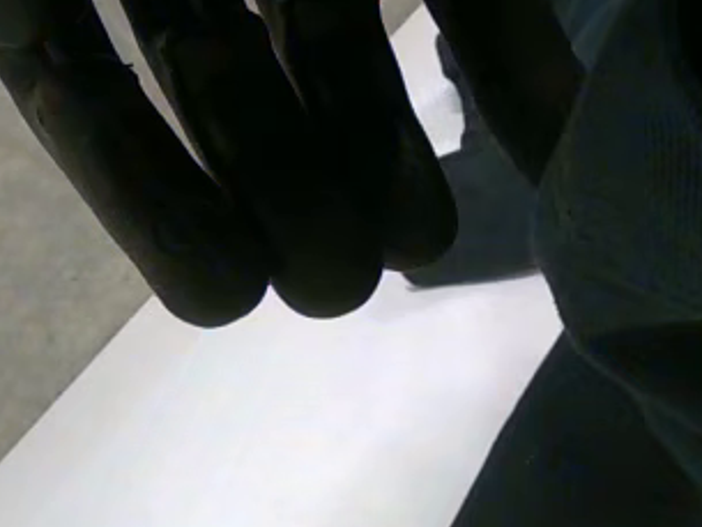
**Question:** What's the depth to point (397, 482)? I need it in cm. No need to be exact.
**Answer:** Point (397, 482) lies at roughly 30 cm from the camera.

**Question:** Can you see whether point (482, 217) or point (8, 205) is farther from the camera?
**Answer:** Of point (482, 217) and point (8, 205), the one sitting further away is point (8, 205).

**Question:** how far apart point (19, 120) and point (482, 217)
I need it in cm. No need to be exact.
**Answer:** As the crow flies, point (19, 120) to point (482, 217) is 40 cm.

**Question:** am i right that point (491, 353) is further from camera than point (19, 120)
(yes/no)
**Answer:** no

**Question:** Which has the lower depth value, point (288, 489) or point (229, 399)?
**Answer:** Of point (288, 489) and point (229, 399), the shallower in depth is point (288, 489).

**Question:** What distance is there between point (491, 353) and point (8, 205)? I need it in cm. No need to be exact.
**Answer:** In the real scene, point (491, 353) and point (8, 205) are separated by 45 cm, point to point.

